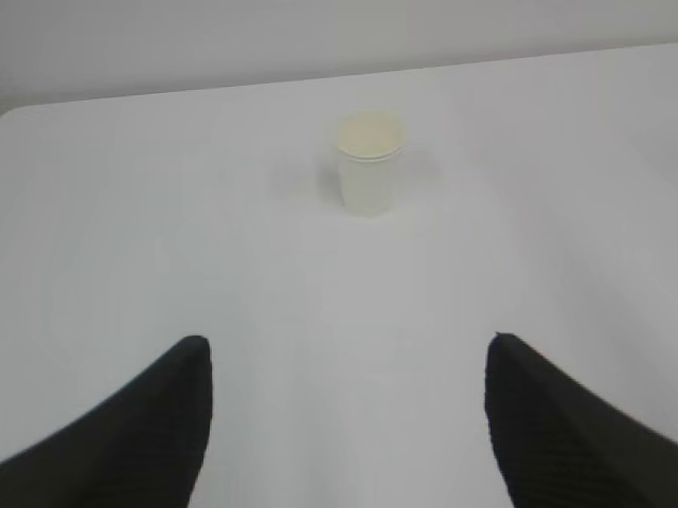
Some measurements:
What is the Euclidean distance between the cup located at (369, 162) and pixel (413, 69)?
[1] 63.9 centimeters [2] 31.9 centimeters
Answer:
[2]
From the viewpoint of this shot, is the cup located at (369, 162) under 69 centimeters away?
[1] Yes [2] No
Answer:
[1]
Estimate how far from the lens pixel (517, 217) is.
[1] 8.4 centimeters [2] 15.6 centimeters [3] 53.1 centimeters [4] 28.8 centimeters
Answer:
[3]
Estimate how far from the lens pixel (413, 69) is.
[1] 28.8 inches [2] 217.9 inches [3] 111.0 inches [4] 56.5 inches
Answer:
[1]
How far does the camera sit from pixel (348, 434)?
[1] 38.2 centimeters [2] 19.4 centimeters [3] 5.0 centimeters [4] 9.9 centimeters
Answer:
[1]
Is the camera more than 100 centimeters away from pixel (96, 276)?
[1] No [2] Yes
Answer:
[1]
